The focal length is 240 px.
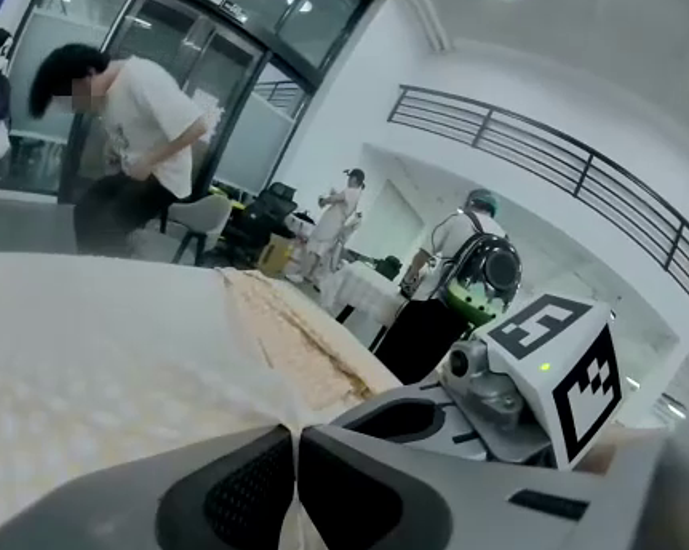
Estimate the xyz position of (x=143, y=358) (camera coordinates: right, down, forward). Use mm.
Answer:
(-251, 102, 226)

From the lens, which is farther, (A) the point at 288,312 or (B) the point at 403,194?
(B) the point at 403,194

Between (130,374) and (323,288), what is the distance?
56.05 inches

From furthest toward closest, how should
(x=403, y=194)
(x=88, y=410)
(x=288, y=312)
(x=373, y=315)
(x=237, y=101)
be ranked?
(x=403, y=194) → (x=237, y=101) → (x=373, y=315) → (x=288, y=312) → (x=88, y=410)

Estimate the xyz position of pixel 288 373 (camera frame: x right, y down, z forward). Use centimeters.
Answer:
(-9.0, 16.4, 37.4)

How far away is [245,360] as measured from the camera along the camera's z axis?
1.111 feet

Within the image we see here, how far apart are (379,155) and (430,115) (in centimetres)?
111.3

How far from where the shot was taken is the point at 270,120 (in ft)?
9.504

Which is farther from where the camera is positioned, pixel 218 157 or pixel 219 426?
pixel 218 157

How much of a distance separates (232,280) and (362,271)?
1236 mm

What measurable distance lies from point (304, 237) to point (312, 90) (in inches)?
83.74

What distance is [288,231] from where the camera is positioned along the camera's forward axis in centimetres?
313.4

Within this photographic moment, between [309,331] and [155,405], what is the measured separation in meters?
0.340

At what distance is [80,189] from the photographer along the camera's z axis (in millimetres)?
1552

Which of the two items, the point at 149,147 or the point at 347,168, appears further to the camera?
the point at 347,168

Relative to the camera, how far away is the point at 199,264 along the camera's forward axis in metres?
1.133

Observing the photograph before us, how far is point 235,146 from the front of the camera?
2719 mm

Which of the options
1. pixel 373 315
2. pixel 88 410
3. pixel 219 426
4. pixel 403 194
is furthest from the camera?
pixel 403 194

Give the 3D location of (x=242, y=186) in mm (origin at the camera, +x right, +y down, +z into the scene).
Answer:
(-1350, -1258, 3067)

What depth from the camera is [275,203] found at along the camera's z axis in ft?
7.934

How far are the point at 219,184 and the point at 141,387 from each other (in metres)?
3.233

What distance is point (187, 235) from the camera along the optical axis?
3.460ft

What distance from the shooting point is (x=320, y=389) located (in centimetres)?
38.0
